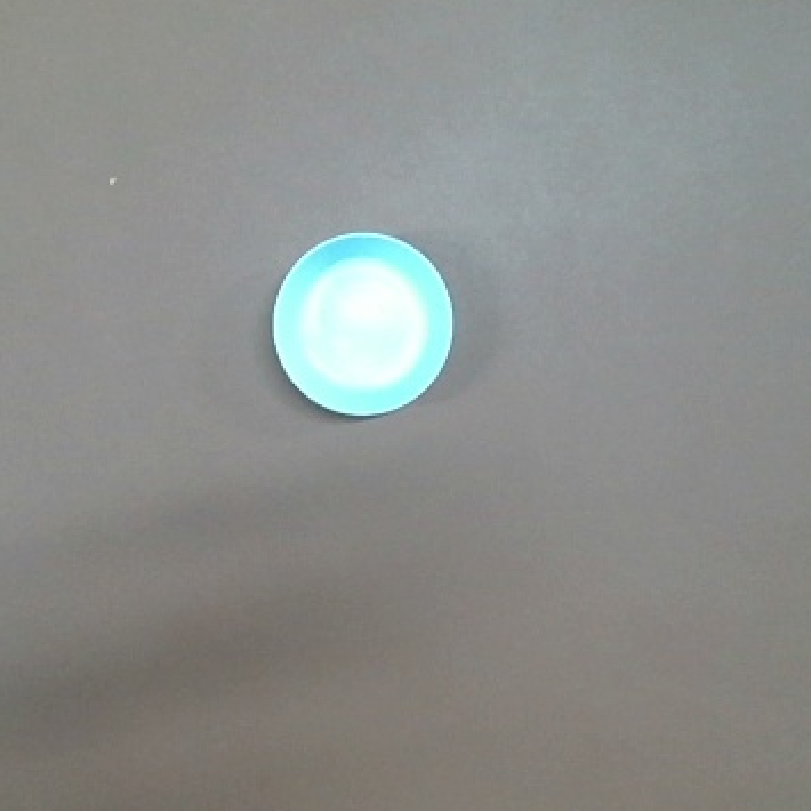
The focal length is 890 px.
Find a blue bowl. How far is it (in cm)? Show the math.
Pixel: (364, 309)
Opposite edges: (363, 234), (363, 414)
Size in the image = 414 − 234 = 180 px
Actual size ≈ 12.2 cm
Distance from the camera = focal length × actual size ÷ size in the image = 890 × 12.2 ÷ 180 = 60.3 cm
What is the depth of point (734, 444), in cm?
63.5
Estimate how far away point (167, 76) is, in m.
0.60
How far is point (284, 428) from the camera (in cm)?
64.6
